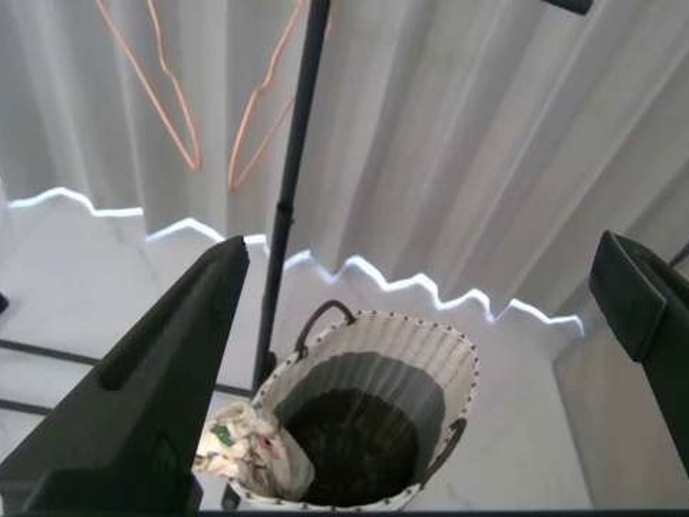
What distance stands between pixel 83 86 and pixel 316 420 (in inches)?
41.55

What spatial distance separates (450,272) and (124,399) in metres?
1.487

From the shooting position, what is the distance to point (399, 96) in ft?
3.645

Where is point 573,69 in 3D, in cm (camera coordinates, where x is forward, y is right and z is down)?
(103.0, 53.8, -44.6)

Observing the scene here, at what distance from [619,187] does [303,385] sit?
1.029 m

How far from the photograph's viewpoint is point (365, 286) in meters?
1.563

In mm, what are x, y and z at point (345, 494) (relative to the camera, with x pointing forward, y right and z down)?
(1081, 2, 556)

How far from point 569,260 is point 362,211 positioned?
715 mm

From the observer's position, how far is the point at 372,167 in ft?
4.129

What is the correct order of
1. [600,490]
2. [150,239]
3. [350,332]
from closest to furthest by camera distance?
[350,332], [600,490], [150,239]

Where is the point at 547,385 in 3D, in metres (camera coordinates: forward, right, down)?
(1.474, 0.676, 0.423)

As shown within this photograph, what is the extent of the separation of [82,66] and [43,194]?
0.514 metres

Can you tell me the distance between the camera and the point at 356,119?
46.59 inches

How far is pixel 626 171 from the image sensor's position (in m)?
1.213

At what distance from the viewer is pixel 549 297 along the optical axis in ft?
5.297

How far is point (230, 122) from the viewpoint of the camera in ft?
4.136

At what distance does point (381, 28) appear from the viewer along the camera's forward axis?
1.021m

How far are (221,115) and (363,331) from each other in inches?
27.74

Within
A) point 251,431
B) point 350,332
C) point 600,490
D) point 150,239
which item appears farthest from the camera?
point 150,239

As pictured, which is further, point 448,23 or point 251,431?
point 448,23

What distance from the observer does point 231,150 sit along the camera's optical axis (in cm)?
132.1

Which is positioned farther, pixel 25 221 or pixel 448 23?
pixel 25 221

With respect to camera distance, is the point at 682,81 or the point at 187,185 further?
the point at 187,185
